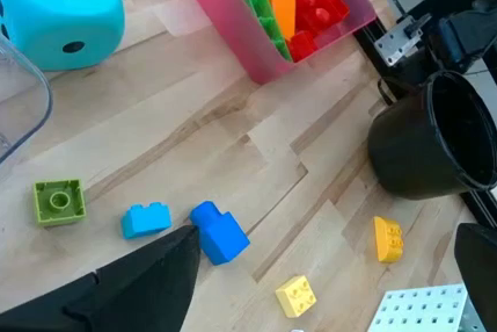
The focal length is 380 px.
Which side of the pink tray at pixel [226, 19] is the red block at pixel [321, 6] on in the image, left or right?
Answer: right
To bring the red block at pixel [321, 6] over to the yellow block at pixel [295, 295], does the robot need to move it down or up in the image?
Answer: down
Is the 0.07 m finger gap too small to fit the yellow block at pixel [295, 295]? True or false?
Answer: false
What camera-frame translation would place the pink tray at pixel [226, 19] exactly where the yellow block at pixel [295, 295] is (left/right, up/down, forward/back)? Answer in meters.
Answer: right: 0.083, down: 0.311 and back: 0.049
